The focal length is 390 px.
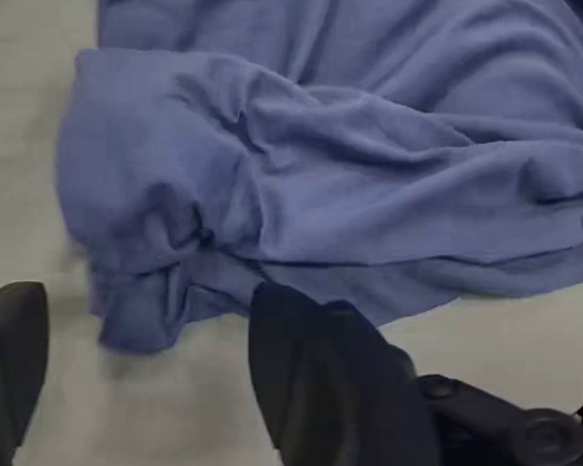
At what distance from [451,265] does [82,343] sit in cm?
20.2

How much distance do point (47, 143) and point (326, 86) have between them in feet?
0.472

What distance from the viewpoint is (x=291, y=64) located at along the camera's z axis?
193mm

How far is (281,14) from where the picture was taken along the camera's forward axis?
192 mm

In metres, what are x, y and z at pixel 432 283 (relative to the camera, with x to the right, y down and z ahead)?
(0.085, 0.033, 0.235)

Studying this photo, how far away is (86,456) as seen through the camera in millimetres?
157

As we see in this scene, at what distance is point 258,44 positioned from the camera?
186 mm

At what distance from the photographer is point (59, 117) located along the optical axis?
14.7 centimetres

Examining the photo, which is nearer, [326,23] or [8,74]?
[8,74]

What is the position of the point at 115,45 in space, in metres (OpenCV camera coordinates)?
(-0.081, -0.088, 0.158)

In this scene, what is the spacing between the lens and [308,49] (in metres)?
0.196

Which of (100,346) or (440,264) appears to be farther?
(440,264)

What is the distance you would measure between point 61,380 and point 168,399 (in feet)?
0.163

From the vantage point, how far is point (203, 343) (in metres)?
0.181

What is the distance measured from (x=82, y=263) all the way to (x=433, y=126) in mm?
199

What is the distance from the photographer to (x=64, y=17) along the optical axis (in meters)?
0.145

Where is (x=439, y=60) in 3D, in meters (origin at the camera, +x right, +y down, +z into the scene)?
(0.099, -0.098, 0.229)

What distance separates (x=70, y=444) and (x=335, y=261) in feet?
0.504

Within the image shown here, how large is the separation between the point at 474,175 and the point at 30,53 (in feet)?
0.835

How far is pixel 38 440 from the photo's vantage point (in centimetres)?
15.0

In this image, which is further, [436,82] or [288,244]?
[436,82]
